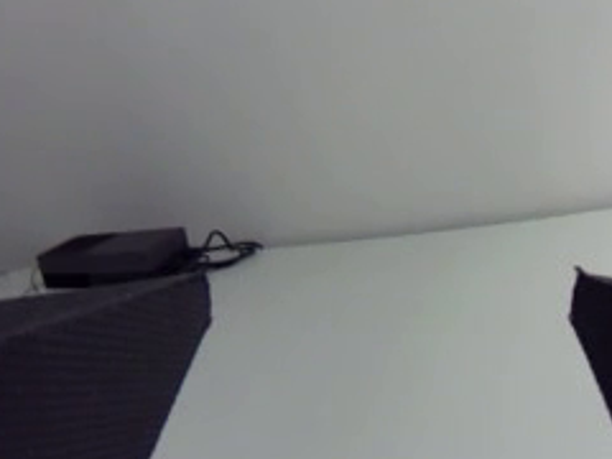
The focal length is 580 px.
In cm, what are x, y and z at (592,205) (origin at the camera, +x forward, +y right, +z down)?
(73.1, 39.4, -2.5)

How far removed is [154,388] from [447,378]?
387 millimetres

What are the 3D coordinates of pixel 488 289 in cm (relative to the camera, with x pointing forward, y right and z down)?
(58.2, 18.7, 6.6)

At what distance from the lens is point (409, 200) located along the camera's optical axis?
0.81 metres

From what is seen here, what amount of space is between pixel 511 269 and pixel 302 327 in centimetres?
23.6

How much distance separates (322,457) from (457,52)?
1.781 ft

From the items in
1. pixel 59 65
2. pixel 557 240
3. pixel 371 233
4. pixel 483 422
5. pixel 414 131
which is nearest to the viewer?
pixel 483 422

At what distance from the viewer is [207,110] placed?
2.808ft

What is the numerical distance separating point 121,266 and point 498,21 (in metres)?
0.62

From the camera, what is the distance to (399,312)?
58.1 centimetres

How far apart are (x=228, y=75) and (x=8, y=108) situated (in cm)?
48.2

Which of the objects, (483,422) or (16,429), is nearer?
(16,429)

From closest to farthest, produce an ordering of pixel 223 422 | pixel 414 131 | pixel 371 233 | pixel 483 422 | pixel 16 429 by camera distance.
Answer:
1. pixel 16 429
2. pixel 483 422
3. pixel 223 422
4. pixel 414 131
5. pixel 371 233

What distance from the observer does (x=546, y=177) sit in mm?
735

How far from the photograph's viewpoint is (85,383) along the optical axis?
0.07 m

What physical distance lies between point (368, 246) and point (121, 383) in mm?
732

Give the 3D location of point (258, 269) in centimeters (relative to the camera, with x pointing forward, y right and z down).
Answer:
(80.8, -6.6, 5.6)

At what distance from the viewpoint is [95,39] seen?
2.865ft

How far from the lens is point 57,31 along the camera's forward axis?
89.2 cm

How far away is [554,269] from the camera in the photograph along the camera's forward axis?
22.77 inches

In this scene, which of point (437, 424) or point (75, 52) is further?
point (75, 52)

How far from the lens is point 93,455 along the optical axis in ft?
0.25

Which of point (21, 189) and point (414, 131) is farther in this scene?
point (21, 189)
